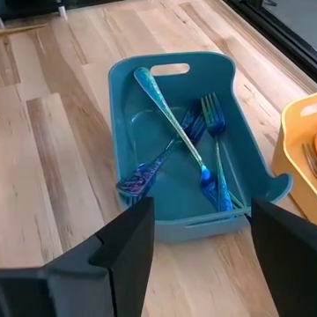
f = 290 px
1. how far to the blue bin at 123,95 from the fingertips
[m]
0.251
